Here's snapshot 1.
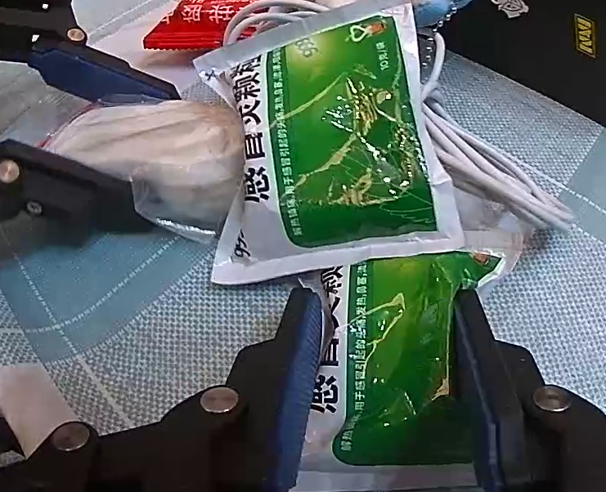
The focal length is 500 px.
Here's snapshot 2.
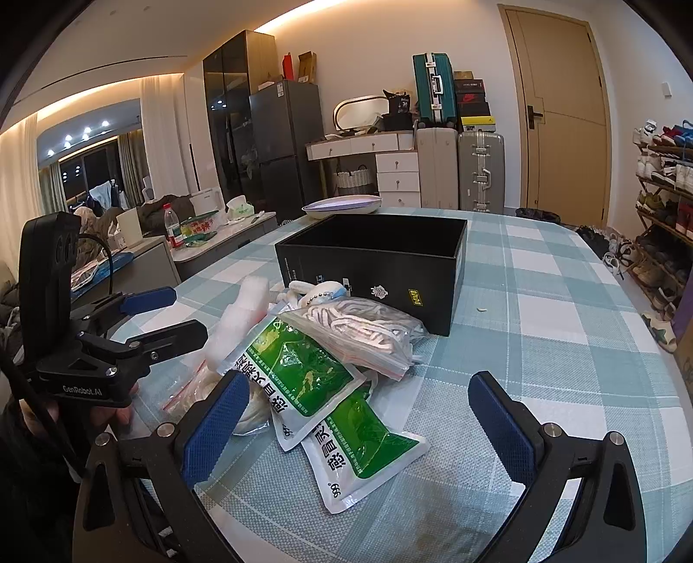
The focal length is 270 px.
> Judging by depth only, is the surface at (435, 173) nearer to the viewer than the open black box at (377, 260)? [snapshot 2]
no
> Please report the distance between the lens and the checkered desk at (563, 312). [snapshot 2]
The depth is 22.6 cm.
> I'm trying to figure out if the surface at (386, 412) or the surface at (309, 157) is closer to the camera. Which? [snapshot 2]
The surface at (386, 412) is closer.
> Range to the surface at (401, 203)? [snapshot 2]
About 204.6 cm from the camera.
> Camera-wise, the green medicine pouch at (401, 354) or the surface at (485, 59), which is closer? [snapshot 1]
The green medicine pouch at (401, 354), it seems.
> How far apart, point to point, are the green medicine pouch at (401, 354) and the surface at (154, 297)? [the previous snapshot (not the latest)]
It's about 7.7 cm.
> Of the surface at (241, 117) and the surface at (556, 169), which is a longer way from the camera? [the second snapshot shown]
That would be the surface at (241, 117).
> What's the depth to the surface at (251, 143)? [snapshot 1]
About 13.7 cm.
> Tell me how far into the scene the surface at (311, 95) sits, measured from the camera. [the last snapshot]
Around 204.4 cm.
